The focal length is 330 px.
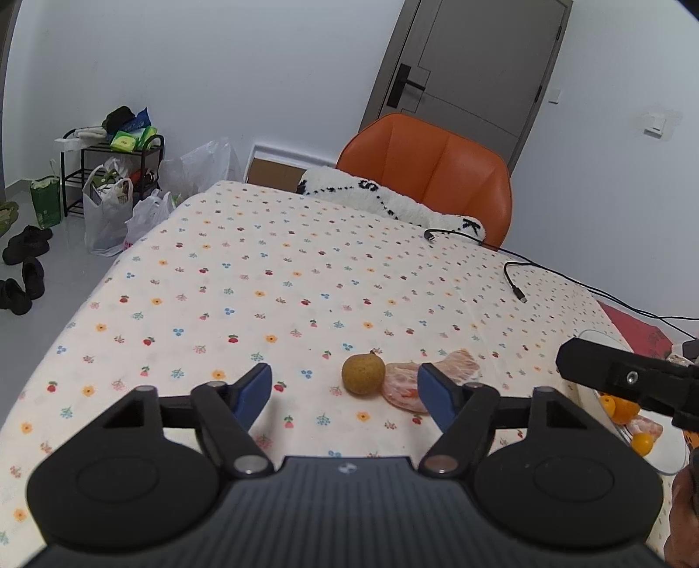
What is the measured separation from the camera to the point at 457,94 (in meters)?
1.339

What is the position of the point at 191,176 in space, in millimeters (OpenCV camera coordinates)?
(-696, -515, 1271)

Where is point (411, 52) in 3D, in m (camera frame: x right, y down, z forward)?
(0.306, -1.138, 1.218)

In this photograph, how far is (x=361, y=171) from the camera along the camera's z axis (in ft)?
2.595

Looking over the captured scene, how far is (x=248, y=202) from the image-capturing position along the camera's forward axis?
375 mm

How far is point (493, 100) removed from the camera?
1349mm

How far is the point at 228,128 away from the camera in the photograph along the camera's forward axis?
55.35 inches

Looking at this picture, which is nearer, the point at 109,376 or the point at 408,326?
the point at 109,376

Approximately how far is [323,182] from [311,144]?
2.949 feet

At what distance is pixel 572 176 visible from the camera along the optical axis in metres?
1.107

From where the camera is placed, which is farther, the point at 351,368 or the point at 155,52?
the point at 155,52

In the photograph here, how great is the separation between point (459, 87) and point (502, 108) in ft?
0.875

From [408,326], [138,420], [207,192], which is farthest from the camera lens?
[207,192]

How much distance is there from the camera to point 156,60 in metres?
1.125

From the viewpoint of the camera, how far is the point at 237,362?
18.6 cm

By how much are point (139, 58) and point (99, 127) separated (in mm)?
423

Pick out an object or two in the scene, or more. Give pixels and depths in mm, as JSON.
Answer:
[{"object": "tablecloth", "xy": [271, 284], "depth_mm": 258}]

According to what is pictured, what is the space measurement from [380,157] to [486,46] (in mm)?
1139
